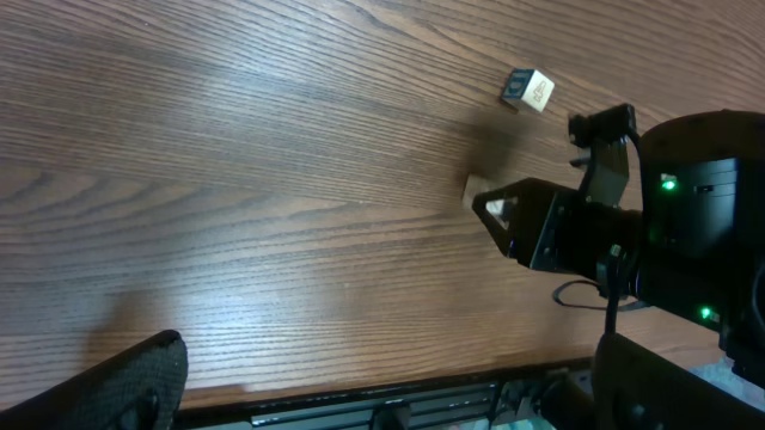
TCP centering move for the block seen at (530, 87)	13.5 cm right, then 2.1 cm up
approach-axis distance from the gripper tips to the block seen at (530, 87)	30.1 cm
